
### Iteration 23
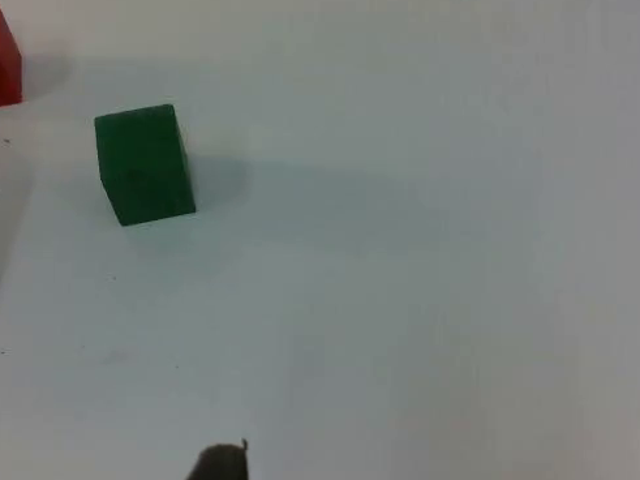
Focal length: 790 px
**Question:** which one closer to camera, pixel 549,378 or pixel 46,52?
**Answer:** pixel 549,378

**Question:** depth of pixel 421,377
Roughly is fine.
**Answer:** around 44 cm

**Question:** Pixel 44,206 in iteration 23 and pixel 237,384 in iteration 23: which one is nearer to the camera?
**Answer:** pixel 237,384 in iteration 23

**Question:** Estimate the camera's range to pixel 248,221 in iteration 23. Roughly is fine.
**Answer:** around 49 cm


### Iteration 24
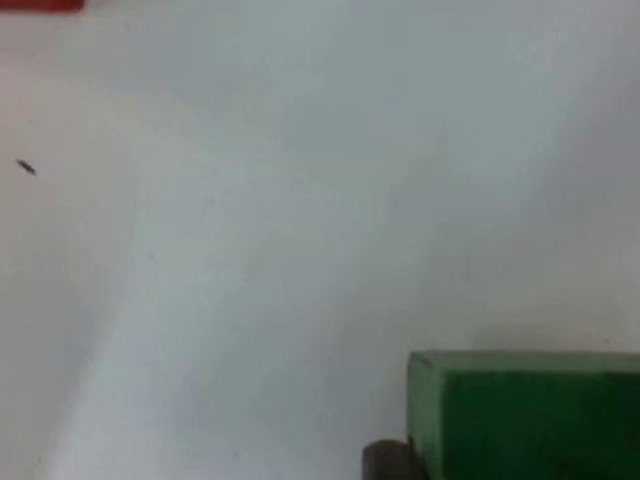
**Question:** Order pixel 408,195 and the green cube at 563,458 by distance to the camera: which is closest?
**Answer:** the green cube at 563,458


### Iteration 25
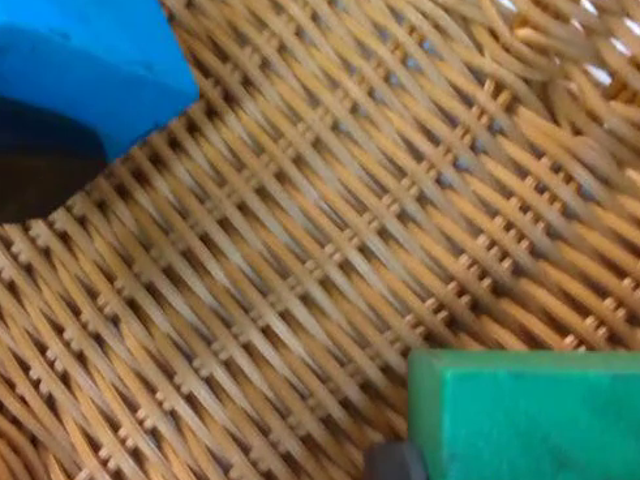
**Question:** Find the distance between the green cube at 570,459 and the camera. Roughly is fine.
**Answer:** around 10 cm

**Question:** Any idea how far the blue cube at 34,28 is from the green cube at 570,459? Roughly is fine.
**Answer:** around 9 cm

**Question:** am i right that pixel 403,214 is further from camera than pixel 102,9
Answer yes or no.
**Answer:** yes

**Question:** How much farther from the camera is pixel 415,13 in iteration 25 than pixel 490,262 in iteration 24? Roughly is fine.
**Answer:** 3 cm


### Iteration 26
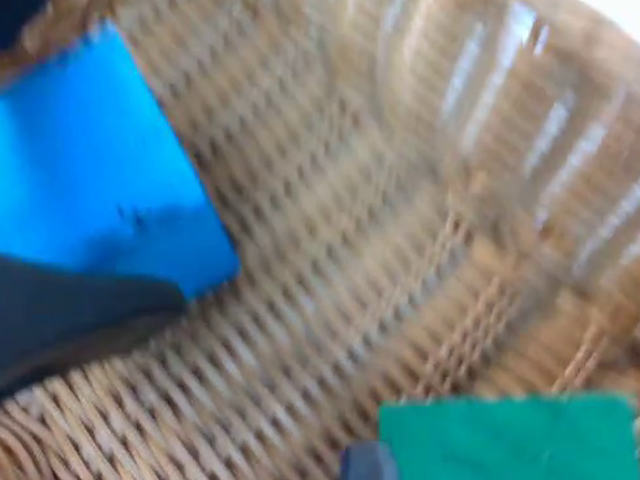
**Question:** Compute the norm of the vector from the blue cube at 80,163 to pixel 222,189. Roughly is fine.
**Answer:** around 6 cm

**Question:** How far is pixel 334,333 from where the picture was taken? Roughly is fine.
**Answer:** around 22 cm

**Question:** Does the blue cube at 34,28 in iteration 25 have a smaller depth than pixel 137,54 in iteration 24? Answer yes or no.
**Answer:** yes

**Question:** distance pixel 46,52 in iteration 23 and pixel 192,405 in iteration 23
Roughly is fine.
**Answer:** around 30 cm


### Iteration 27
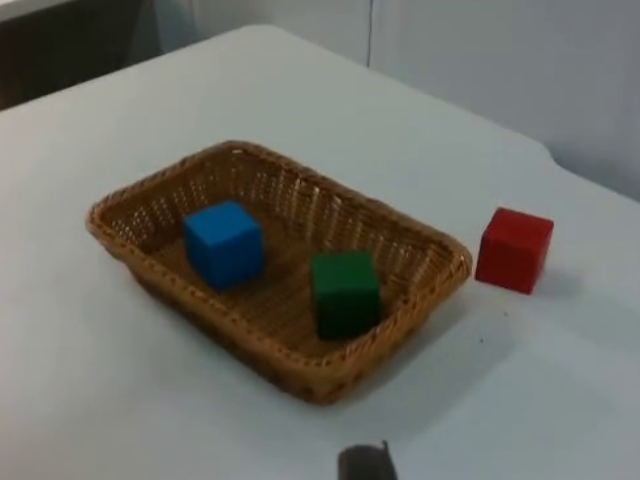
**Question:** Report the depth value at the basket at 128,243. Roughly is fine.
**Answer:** around 64 cm

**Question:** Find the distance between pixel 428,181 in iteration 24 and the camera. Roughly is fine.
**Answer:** around 16 cm


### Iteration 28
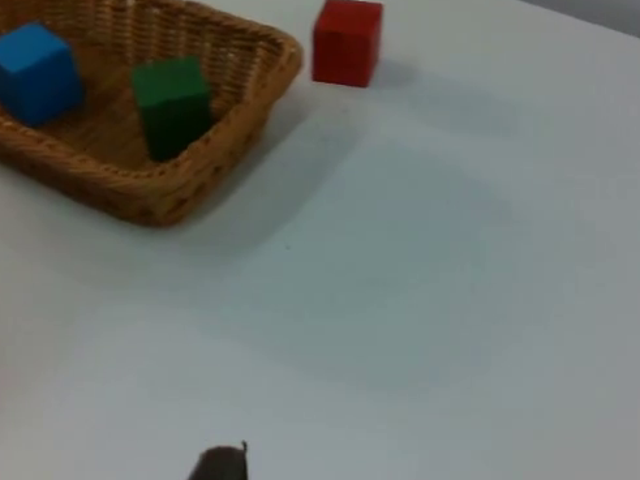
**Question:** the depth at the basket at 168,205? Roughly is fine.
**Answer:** around 53 cm

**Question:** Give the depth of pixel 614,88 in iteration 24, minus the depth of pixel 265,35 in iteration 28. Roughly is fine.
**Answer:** -44 cm

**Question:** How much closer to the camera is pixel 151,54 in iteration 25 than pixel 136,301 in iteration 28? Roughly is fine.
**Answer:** 37 cm

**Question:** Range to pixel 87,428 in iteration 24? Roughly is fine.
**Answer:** around 16 cm

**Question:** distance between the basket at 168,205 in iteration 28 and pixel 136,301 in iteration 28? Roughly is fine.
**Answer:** around 7 cm

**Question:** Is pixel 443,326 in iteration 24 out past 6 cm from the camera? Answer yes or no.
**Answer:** yes

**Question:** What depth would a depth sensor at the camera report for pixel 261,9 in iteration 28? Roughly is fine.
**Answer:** around 75 cm

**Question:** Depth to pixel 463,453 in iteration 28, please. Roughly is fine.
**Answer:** around 43 cm

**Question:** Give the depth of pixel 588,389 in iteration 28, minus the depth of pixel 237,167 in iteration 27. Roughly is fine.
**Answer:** -30 cm

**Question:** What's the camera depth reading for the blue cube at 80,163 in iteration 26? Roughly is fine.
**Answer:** around 18 cm

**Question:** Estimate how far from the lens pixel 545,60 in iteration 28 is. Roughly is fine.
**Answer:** around 70 cm

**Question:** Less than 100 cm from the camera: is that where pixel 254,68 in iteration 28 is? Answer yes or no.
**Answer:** yes

